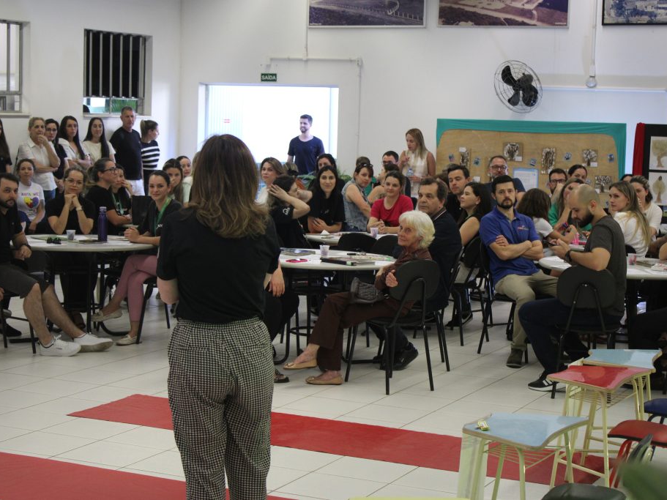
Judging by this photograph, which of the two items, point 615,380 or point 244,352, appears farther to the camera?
point 615,380

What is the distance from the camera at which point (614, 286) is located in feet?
17.4

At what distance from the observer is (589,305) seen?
5374 mm

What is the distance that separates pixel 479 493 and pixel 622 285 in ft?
9.11

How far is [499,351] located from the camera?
676cm

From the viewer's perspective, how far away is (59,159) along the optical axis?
33.2ft

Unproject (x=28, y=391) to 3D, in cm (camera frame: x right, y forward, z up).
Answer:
(-183, 520, -85)

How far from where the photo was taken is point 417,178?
10.7m

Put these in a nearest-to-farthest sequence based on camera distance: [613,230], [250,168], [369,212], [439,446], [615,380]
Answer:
1. [250,168]
2. [615,380]
3. [439,446]
4. [613,230]
5. [369,212]

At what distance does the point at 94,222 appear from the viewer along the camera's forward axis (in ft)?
24.0

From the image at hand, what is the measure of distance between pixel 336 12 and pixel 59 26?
12.6ft

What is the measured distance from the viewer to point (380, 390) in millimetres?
5477

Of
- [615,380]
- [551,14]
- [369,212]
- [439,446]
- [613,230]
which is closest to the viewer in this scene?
[615,380]

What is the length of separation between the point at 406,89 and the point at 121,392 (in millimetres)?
8074

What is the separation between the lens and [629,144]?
37.9ft

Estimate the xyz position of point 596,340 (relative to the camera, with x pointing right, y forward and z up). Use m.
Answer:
(2.11, 6.96, -0.72)

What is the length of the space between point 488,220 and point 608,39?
243 inches

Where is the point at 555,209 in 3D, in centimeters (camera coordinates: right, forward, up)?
(209, 817, 39)

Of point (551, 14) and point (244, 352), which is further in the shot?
point (551, 14)

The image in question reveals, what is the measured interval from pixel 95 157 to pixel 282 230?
4961mm

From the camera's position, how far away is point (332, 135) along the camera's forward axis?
504 inches

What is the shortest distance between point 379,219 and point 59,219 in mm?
2698
